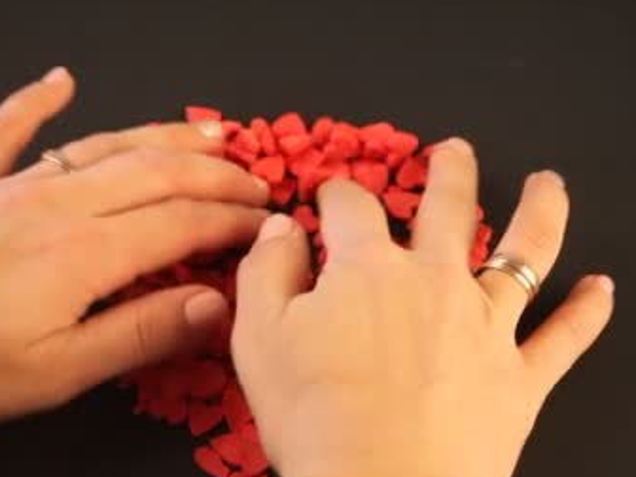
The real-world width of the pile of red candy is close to 12.3 cm.
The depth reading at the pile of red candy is 55.5 cm.
